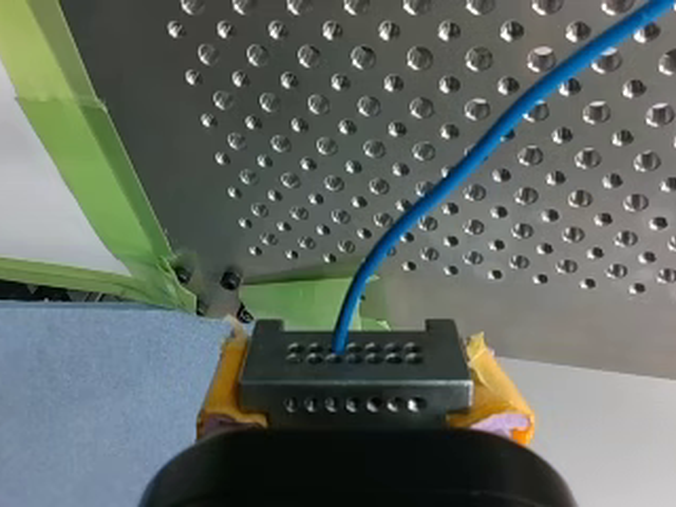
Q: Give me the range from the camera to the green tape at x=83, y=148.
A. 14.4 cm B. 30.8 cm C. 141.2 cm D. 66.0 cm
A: B.
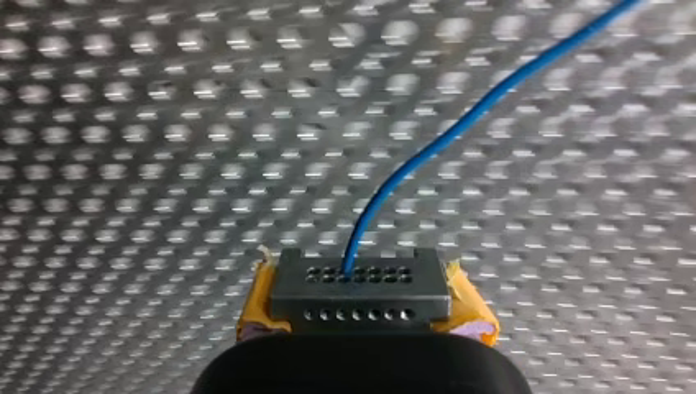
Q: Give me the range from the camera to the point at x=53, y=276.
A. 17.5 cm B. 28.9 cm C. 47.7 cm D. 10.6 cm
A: B.
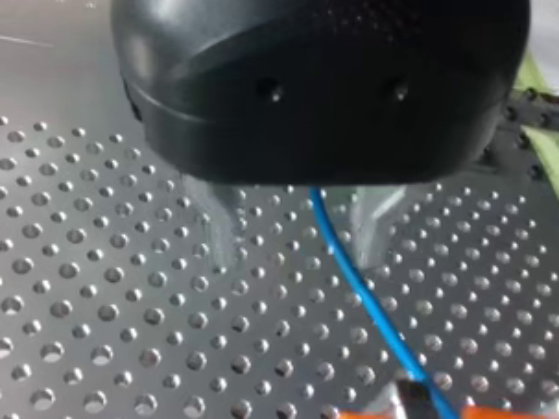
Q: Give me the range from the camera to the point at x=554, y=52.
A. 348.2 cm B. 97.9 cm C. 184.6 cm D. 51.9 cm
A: D.
